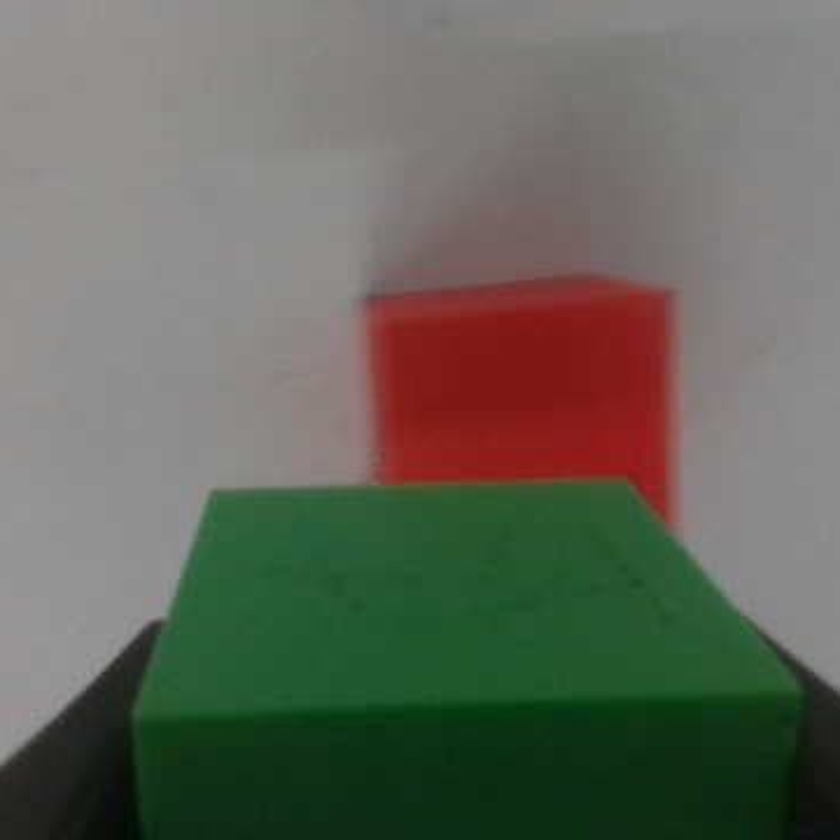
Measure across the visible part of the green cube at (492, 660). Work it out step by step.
Physical size ~ 5.6 cm
Endpoints: (152, 660), (775, 660)
Size in pixels = 775 - 152 = 623 px
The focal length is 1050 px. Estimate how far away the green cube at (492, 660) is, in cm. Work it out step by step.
Depth = focal length * physical size / size in pixels = 1050 * 5.6 / 623 = 9.4 cm
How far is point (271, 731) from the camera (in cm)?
8.5
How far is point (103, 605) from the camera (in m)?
0.224
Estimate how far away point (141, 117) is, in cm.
20.6
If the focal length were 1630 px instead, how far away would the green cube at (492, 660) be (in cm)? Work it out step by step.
Depth = focal length * physical size / size in pixels = 1630 * 5.6 / 623 = 14.7 cm
